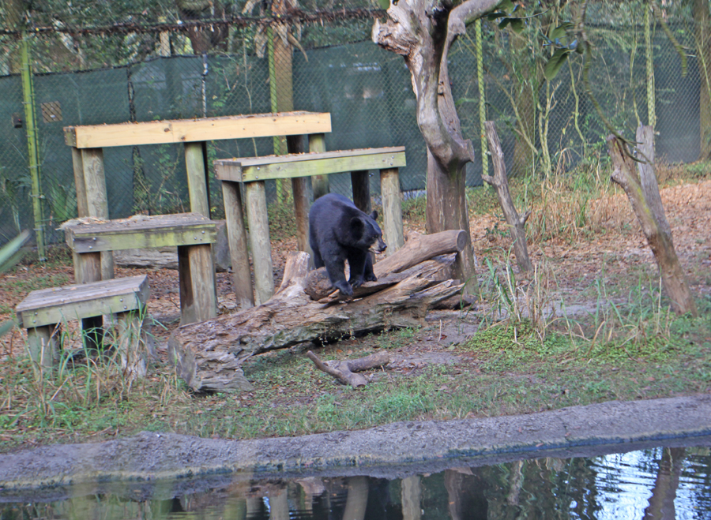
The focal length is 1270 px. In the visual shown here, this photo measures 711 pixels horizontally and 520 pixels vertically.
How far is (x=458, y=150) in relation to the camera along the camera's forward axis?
11.3 m

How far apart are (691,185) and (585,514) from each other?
49.0ft

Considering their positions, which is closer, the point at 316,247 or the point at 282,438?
the point at 282,438

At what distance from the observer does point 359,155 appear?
12437 millimetres

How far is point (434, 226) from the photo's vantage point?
39.8 feet

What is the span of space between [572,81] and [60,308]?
40.8 feet

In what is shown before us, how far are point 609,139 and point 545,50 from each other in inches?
432

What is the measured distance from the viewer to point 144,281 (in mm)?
9906

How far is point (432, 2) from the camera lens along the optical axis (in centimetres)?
1113

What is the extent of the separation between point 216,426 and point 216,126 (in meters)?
5.86

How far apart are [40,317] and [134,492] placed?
246cm

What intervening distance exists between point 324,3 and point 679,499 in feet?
75.2

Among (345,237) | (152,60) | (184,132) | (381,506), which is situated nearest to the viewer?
(381,506)

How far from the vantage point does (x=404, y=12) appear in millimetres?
11453

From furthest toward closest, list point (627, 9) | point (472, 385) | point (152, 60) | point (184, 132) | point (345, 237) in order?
point (627, 9)
point (152, 60)
point (184, 132)
point (345, 237)
point (472, 385)

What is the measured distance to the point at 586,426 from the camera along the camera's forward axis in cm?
716

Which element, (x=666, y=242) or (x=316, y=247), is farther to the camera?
(x=316, y=247)

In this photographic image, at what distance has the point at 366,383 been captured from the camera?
340 inches

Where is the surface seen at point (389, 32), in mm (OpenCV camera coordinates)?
(313, -2075, 11547)

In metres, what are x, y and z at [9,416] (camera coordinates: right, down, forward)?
(-2.17, 0.98, 7.94)

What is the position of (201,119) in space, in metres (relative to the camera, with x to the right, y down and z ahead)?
(-1.59, -1.45, 13.03)

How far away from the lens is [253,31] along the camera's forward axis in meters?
22.0

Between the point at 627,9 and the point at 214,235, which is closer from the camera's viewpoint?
the point at 214,235
